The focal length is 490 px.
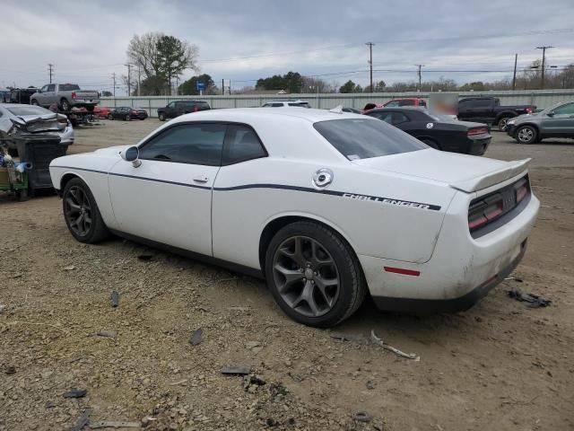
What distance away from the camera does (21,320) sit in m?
3.58

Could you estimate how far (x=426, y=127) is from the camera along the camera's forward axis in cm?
1093

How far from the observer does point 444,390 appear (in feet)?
9.01

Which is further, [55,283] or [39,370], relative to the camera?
[55,283]

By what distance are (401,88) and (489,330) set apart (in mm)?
71946

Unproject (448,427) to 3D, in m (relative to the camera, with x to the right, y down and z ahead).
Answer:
(0.80, 1.05, 2.44)

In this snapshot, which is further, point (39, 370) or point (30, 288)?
point (30, 288)

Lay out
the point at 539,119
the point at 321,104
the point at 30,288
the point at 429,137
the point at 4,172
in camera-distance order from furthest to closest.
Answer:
the point at 321,104 → the point at 539,119 → the point at 429,137 → the point at 4,172 → the point at 30,288

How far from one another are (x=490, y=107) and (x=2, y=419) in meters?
26.9

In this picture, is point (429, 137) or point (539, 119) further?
point (539, 119)

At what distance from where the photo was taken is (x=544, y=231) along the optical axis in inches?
234

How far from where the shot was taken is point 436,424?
97.3 inches

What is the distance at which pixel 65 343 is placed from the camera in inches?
128

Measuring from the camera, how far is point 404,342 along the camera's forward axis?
10.7 feet

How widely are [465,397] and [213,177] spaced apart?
2304 mm

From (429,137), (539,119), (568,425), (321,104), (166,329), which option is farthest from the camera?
(321,104)

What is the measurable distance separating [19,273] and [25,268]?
15cm

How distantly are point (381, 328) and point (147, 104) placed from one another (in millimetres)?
53245

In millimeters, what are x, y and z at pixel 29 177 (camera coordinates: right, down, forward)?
(-4106, -607, 7855)

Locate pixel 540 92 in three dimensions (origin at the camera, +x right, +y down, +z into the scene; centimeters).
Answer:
(1751, -852, 3409)

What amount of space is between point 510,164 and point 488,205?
0.64 m

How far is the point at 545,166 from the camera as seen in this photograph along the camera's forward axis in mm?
11867

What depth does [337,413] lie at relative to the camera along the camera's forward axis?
8.39 ft
